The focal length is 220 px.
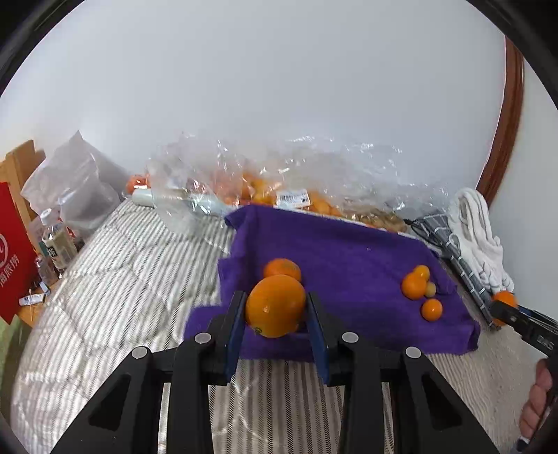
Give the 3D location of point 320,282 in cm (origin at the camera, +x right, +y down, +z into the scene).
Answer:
(5.4, 5.0, 26.1)

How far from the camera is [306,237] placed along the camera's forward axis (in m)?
0.321

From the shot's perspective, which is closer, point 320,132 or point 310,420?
point 310,420

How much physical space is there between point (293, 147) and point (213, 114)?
176 mm

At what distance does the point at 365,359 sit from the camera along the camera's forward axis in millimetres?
62

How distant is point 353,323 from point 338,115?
1.248 feet

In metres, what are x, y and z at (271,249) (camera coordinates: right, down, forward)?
(-0.007, 0.010, 0.289)

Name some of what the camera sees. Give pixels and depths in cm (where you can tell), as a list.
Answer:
- purple cloth (349, 251): 32.5 cm
- bottle (58, 238)
- smooth orange (276, 306): 10.3 cm
- red box (10, 251)
- grey bag (73, 189)

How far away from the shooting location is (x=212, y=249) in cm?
27.8

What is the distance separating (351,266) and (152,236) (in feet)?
0.948

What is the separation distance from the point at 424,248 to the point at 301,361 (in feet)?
1.031

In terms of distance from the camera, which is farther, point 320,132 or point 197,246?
point 320,132

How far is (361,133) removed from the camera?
39.3 cm

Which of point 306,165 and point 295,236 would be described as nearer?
point 295,236

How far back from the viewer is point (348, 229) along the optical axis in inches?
13.13

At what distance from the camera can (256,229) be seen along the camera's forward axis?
0.291 meters

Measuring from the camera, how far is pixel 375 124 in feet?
1.239

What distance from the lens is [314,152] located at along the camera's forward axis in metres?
0.391
